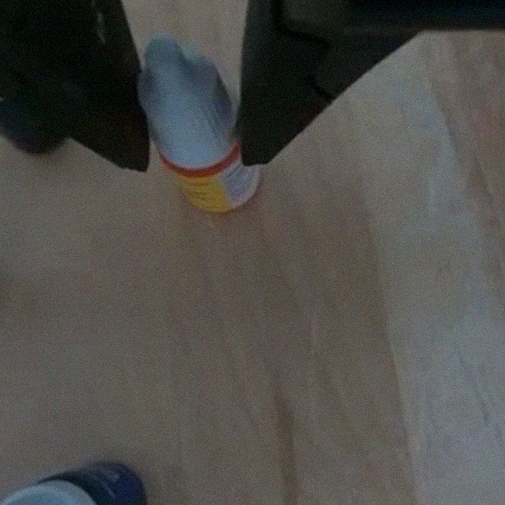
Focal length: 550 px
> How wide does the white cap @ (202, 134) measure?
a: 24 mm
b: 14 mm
b: 14 mm
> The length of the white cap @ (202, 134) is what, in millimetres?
23 mm
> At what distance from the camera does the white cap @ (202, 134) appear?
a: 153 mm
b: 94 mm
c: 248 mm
b: 94 mm
